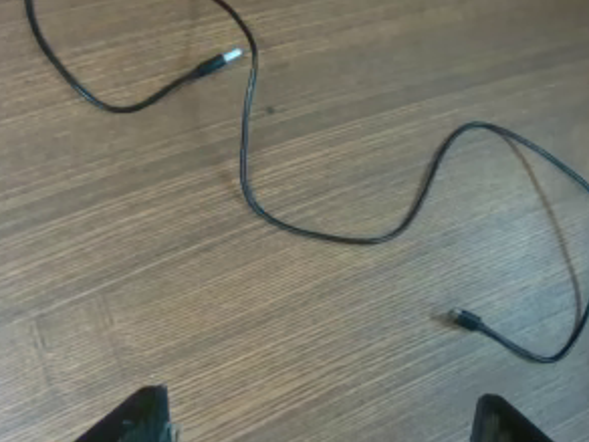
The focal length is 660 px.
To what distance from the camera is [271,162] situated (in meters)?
0.414

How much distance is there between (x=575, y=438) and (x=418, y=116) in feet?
0.780

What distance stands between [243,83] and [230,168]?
58 millimetres

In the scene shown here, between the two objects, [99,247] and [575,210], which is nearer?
[99,247]

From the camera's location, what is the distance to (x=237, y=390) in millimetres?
376

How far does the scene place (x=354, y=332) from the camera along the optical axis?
40.2 cm

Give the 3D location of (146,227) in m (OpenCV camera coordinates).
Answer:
(-0.085, 0.003, 0.385)

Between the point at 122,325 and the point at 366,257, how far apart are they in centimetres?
15.2

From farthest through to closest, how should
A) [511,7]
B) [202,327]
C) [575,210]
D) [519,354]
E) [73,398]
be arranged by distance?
[511,7] > [575,210] > [519,354] > [202,327] > [73,398]

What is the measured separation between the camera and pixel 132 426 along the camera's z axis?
80 mm

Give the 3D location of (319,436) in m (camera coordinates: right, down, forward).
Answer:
(0.015, 0.124, 0.382)

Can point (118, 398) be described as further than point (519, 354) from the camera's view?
No

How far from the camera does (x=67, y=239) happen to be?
372 mm

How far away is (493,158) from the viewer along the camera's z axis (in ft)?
1.501

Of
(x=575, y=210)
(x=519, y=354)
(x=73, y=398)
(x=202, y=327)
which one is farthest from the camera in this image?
(x=575, y=210)

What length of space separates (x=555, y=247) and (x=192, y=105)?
26.7 cm

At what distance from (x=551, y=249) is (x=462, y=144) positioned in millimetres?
97

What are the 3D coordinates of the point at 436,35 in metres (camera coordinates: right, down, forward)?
(0.105, -0.137, 0.470)

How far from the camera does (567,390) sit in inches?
16.90

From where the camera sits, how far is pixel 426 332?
41.3cm

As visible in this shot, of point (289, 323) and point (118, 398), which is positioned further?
point (289, 323)

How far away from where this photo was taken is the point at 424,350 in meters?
0.411

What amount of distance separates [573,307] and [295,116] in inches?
9.15
